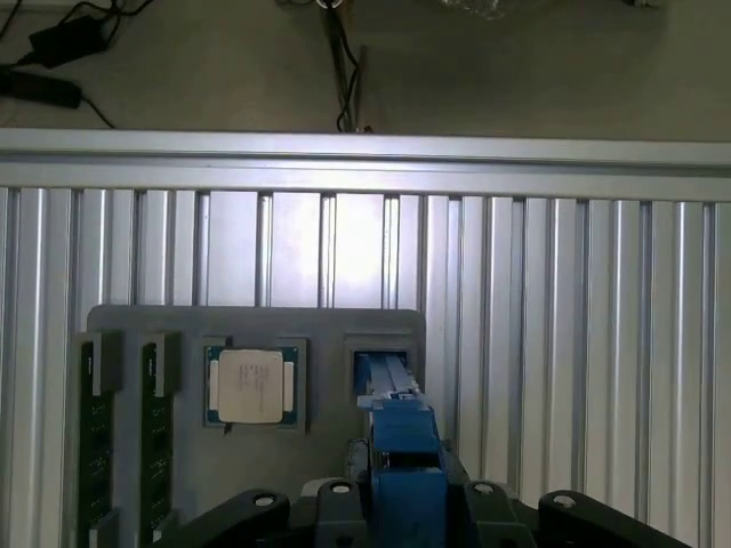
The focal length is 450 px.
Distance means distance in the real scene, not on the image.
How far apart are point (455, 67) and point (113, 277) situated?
108.3 centimetres

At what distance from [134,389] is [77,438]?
3.8 centimetres

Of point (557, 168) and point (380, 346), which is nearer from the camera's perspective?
point (380, 346)

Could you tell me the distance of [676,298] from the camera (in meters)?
0.279

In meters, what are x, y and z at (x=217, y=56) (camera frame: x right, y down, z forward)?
(-0.375, -0.569, 1.138)

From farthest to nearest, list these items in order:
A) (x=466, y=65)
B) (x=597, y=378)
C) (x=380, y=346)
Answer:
(x=466, y=65) → (x=597, y=378) → (x=380, y=346)

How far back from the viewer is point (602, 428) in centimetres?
27.6

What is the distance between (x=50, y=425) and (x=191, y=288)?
123mm

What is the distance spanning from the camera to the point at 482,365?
27.8 cm

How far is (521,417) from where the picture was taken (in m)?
0.276

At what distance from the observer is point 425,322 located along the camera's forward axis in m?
0.277

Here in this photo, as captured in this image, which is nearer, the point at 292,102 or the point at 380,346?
the point at 380,346

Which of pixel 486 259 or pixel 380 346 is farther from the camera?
pixel 486 259

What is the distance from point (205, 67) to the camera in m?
1.137

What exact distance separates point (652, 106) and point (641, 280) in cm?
112.0

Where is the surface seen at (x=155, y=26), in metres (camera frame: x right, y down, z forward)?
(-0.533, -0.645, 1.135)

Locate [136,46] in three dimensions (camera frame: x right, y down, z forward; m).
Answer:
(-0.581, -0.595, 1.133)

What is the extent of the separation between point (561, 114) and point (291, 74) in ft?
2.274

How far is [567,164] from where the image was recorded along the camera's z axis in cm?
28.2

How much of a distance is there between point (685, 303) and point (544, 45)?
3.586 feet

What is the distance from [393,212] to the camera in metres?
0.282

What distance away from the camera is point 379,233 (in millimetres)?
280

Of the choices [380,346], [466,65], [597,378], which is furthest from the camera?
[466,65]
